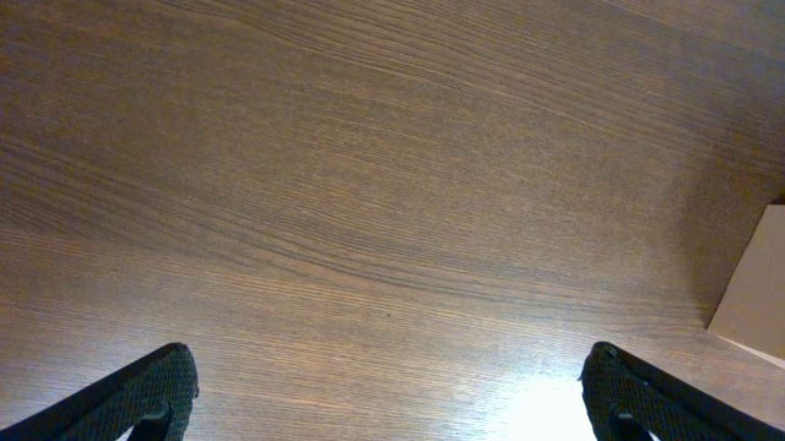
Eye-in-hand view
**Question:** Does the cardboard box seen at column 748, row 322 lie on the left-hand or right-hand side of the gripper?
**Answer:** Right.

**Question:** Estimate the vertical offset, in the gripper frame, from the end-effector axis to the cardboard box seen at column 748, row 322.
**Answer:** 16.6 centimeters down.

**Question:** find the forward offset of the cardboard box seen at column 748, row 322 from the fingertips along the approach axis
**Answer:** 20.9 centimeters.

